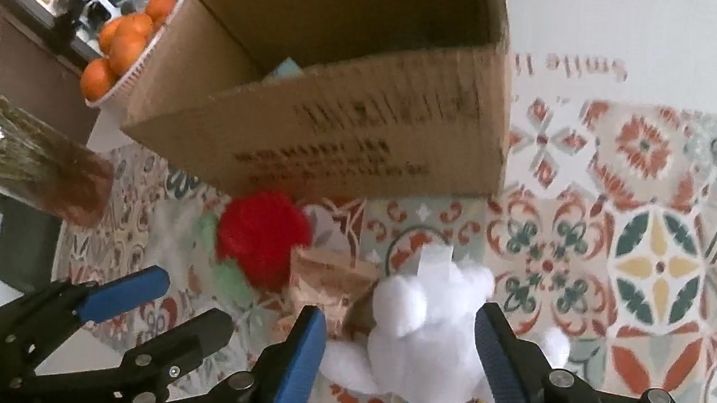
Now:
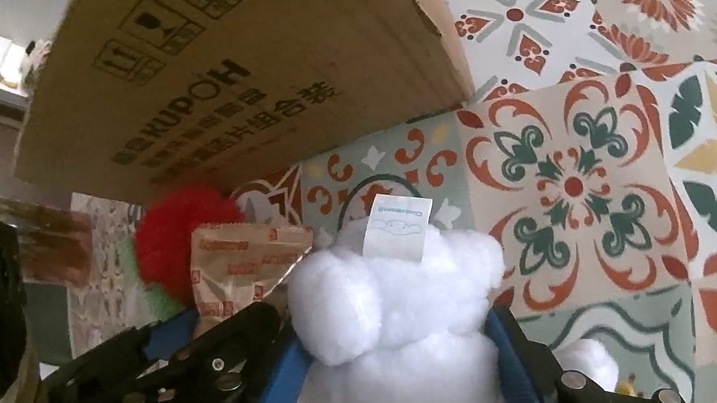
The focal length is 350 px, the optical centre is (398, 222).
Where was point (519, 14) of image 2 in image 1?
[545, 140]
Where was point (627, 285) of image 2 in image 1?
[566, 331]
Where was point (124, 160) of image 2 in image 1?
[243, 158]
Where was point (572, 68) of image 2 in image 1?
[568, 189]
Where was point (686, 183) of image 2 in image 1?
[618, 279]
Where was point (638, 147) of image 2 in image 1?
[593, 251]
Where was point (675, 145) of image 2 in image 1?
[617, 255]
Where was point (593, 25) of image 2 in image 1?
[591, 162]
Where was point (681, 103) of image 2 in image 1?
[630, 229]
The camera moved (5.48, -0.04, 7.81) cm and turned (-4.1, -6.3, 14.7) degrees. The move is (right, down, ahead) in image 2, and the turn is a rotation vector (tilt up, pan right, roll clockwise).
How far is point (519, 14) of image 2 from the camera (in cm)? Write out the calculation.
In image 1: (545, 140)
Lens distortion: too large to triangulate
Estimated depth ≈ 15.5 cm
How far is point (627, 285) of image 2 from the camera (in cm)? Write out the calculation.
In image 1: (566, 331)
Lens distortion: too large to triangulate
Estimated depth ≈ 12.0 cm
